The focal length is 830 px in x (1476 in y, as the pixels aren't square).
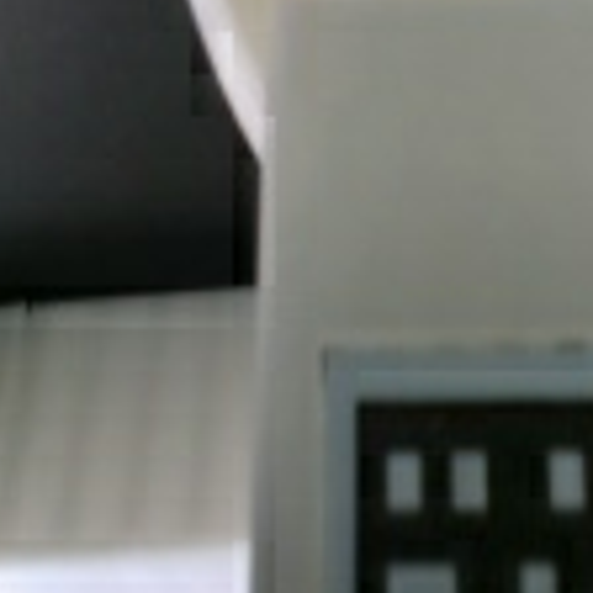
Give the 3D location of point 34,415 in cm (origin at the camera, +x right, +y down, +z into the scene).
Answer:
(-4.3, 1.1, 14.4)

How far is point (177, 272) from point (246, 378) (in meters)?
0.02

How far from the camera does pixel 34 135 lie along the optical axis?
0.449ft

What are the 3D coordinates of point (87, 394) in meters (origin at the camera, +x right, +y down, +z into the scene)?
(-0.034, 0.009, 0.145)

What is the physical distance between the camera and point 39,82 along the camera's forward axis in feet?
0.43

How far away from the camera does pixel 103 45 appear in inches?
5.06

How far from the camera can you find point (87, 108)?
0.439 feet

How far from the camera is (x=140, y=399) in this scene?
14.2cm

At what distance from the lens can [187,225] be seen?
14.3cm

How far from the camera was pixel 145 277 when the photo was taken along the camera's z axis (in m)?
0.15

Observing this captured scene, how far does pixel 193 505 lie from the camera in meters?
0.13

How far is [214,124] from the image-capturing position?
0.13 metres

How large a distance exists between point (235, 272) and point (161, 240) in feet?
0.04

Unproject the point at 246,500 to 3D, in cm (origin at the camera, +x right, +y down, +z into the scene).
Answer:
(-0.8, 1.8, 13.2)

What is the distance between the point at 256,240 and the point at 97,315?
2.9cm
